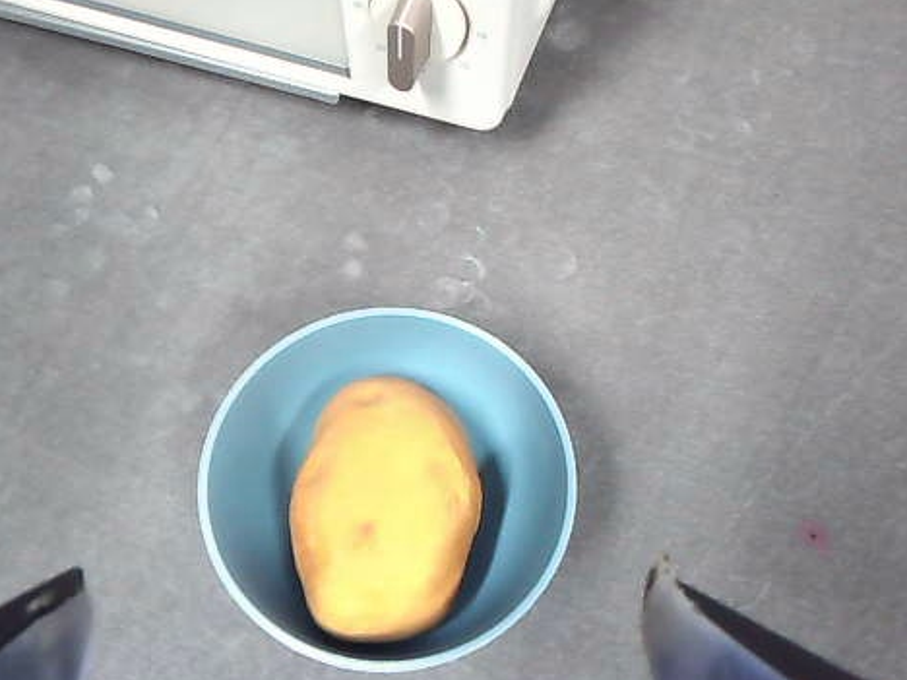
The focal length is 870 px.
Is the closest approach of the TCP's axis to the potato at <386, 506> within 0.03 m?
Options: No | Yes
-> No
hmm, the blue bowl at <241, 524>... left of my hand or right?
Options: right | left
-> left
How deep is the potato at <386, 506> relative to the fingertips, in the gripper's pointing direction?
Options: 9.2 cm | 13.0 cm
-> 13.0 cm
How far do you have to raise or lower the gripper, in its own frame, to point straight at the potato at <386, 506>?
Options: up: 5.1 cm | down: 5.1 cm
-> down: 5.1 cm
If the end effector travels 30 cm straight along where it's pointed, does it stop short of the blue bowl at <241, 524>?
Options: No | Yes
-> No
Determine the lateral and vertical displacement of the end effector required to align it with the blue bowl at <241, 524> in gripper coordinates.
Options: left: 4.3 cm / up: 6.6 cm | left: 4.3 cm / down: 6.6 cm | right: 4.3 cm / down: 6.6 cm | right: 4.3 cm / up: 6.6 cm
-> left: 4.3 cm / down: 6.6 cm
